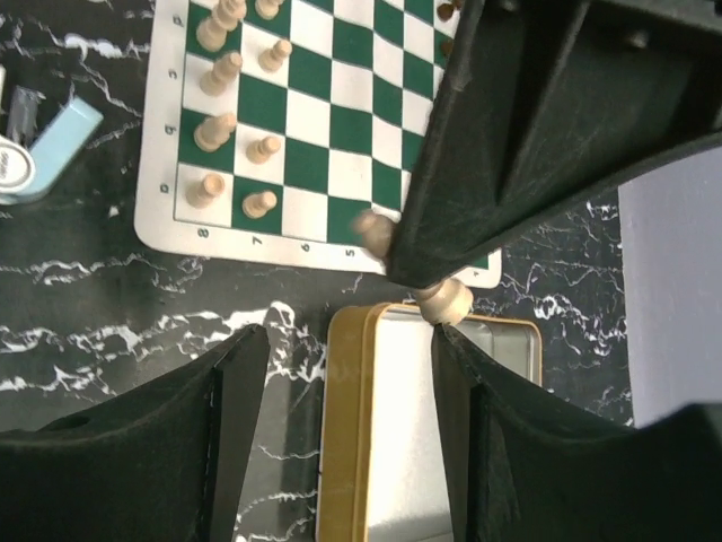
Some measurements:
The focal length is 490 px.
the point at (544, 229) range from camera - 0.537 metres
distance camera to the point at (537, 27) - 0.109 metres
the point at (473, 199) depth from viewpoint - 0.124 metres
measured depth of the point at (424, 251) - 0.130 metres
measured depth of the point at (249, 475) - 0.319 metres
estimated 3D distance, the point at (249, 475) to the point at (544, 229) - 0.394 metres
distance camera to the point at (593, 25) - 0.106 metres
estimated depth of the point at (169, 322) - 0.300 metres
